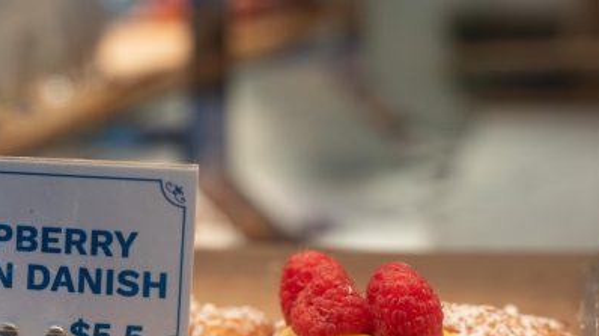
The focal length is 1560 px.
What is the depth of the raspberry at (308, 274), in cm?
47.1
